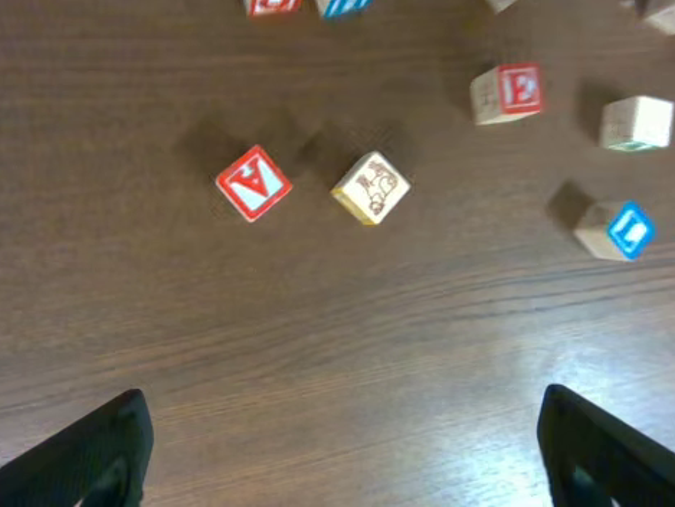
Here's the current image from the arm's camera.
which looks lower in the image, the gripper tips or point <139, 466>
Point <139, 466> is lower in the image.
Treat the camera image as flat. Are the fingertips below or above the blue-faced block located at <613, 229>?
In the camera image, the fingertips are below the blue-faced block located at <613, 229>.
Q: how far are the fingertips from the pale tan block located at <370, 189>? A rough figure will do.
18 centimetres in a straight line.
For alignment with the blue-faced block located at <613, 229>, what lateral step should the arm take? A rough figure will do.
It comes to 18 centimetres right.
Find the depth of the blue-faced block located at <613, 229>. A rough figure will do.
About 31 centimetres from the camera.
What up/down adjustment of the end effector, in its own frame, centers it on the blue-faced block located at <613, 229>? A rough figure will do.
Go 5 centimetres down.
